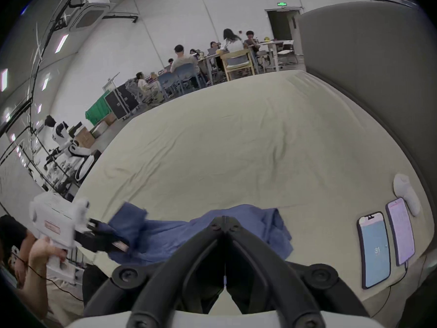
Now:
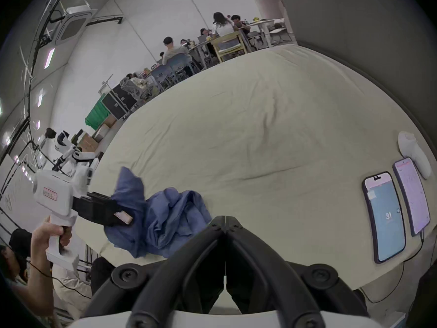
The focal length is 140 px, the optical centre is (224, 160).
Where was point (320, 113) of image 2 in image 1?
[326, 151]
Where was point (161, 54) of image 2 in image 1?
[170, 60]
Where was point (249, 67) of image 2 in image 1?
[259, 91]
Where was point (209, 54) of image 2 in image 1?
[216, 67]
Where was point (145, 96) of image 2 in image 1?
[148, 100]
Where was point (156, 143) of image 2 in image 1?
[160, 158]
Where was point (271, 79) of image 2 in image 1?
[281, 108]
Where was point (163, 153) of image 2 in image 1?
[167, 170]
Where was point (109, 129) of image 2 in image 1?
[108, 127]
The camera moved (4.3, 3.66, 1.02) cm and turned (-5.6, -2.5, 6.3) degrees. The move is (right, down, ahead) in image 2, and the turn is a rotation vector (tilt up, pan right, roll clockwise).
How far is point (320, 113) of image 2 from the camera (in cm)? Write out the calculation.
Same point in image 1: (326, 151)
Lens distortion: too large to triangulate
Depth ~ 30.9 cm
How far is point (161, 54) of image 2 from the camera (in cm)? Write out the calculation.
Same point in image 1: (170, 60)
Lens distortion: too large to triangulate
Depth ~ 378.5 cm
